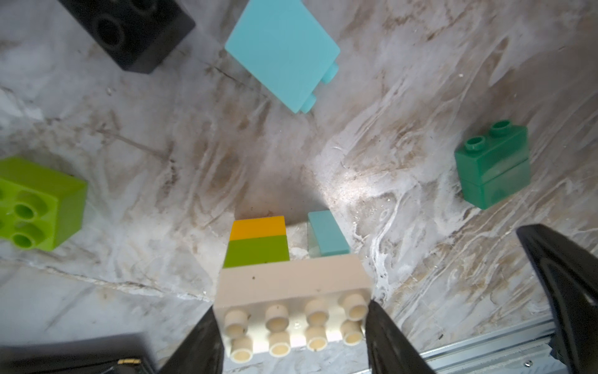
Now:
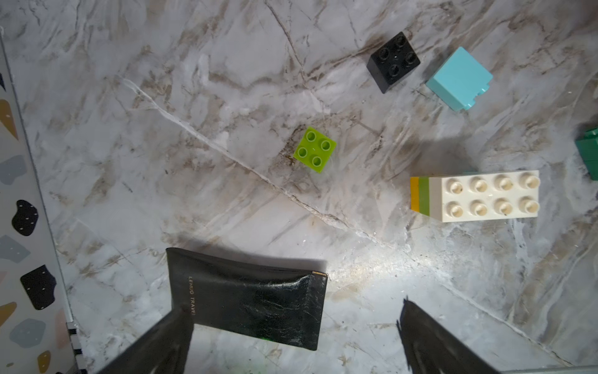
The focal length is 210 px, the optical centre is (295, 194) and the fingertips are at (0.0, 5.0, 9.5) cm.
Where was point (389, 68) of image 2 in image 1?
[96, 25]
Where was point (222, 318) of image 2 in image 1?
out of view
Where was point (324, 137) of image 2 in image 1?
[21, 192]
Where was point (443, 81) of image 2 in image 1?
[245, 60]
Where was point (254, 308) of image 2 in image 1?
out of view
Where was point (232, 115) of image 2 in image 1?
out of view
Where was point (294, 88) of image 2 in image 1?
out of view
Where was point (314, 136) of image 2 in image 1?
out of view
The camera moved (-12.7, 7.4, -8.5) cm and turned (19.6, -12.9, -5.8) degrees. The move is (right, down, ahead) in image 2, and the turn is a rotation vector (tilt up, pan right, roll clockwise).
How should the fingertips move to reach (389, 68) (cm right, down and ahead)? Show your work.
In image 1: (96, 25)
Lens distortion: small
Without the rotation = (96, 25) rotated by (-19.6, 12.9, 5.8) degrees = (204, 124)
Parallax in x = 204 − 389 = -185 px
Pixels from centre = 204 − 295 = -91 px
Depth = (focal length × move right − pixels from centre × move ahead) ÷ parallax = (210 × (-12.7) − (-91) × (-8.5)) ÷ (-185) = (-2667 − 773.5) ÷ (-185) = -3440.5 ÷ (-185) = 18.6 cm
Right of the camera ≈ 8.4 cm
Down from the camera ≈ -10.5 cm
Offset = (right, down, depth) − fingertips = (8.4, -10.5, 18.6) − (0.0, 5.0, 9.5) = (8.4, -15.5, 9.1) cm
Between the fingers? no
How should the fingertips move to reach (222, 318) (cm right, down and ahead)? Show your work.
In image 1: out of view, so can't triangulate
Estimated depth ≈ 23.4 cm
Right of the camera ≈ -8.2 cm
Down from the camera ≈ 13.0 cm
Offset = (right, down, depth) − fingertips = (-8.2, 13.0, 23.4) − (0.0, 5.0, 9.5) = (-8.2, 8.0, 13.9) cm
Between the fingers? no
